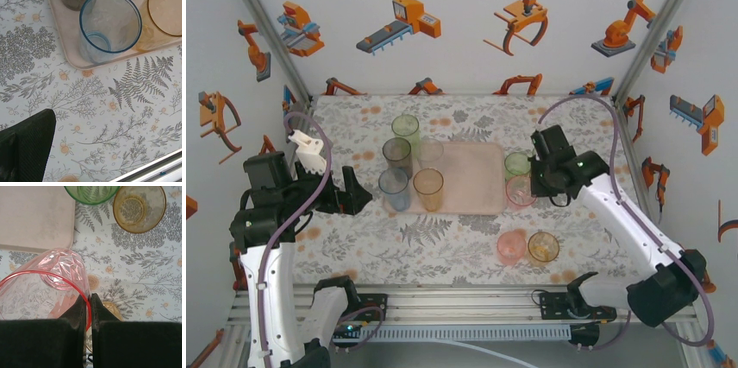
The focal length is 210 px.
Distance of the surface at (112, 30) relative to the surface at (122, 161)? Report lengths in inches. Don't use digits.

Ten inches.

Is it more than 20 inches from the camera to the surface at (100, 15)? (Y/N)

N.

The surface at (17, 37) is how far from the surface at (180, 103)? Report lengths in inches. Don't use digits.

Fourteen inches.

In this photo, does the surface at (17, 37) lie less than 20 inches from the point the shot was taken from? (Y/N)

Y.

distance from camera to the surface at (102, 35)? Report lengths in inches. Don't use digits.

Sixteen inches.

In three-dimensional space, how far apart are the surface at (114, 39) and the surface at (100, 15)? Report lengths in inches. Don't use digits.

Three inches.

How far off is the surface at (180, 103) from whoever took this picture? Report lengths in inches. Don't use digits.

Seventeen inches.

